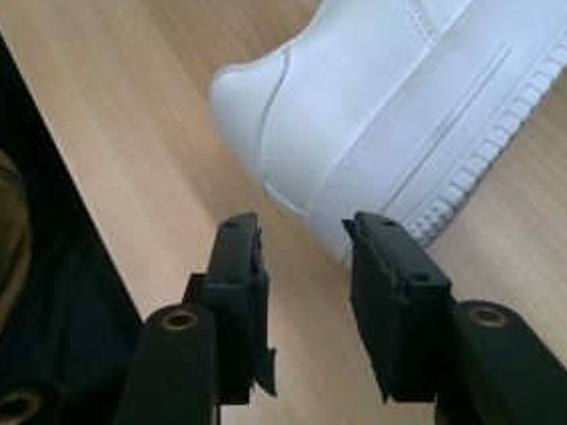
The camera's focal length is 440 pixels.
[request] Determine whether the spot at pixel 60,260 is located at a distance greater than 41 centimeters from the camera. Yes or no?
[reply] no
[request] Determine whether the white shoe at 406,98 is located at a distance greater than 6 centimeters from the camera. Yes or no?
[reply] yes
[request] Determine whether the spot at pixel 452,244 is located at a distance greater than 10 centimeters from the camera. Yes or no?
[reply] yes
[request] Determine whether the spot at pixel 546,122 is located at a distance greater than 30 centimeters from the camera. Yes or no?
[reply] no
[request] Determine whether the spot at pixel 262,174 is located at a distance greater than 30 centimeters from the camera. Yes or no?
[reply] no
